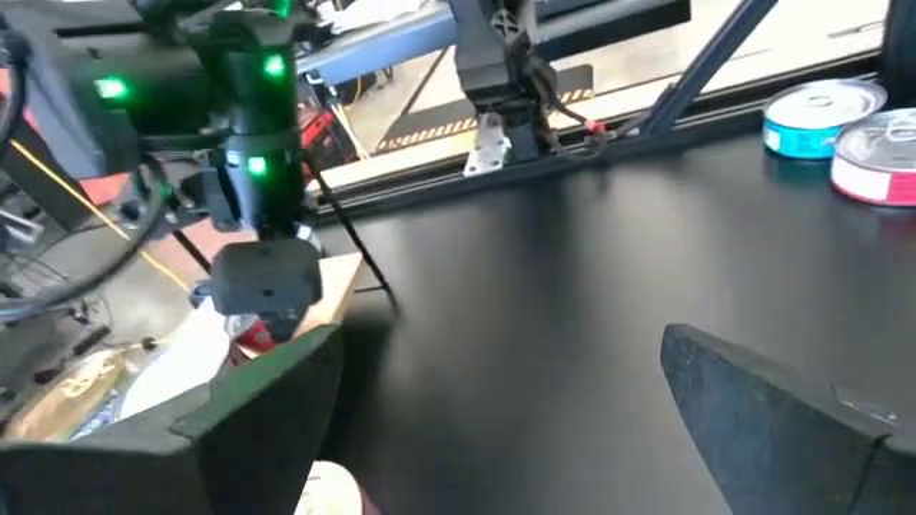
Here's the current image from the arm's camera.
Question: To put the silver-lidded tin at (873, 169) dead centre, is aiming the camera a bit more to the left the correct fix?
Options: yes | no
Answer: no

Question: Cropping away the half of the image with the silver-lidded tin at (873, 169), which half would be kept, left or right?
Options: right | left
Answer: left

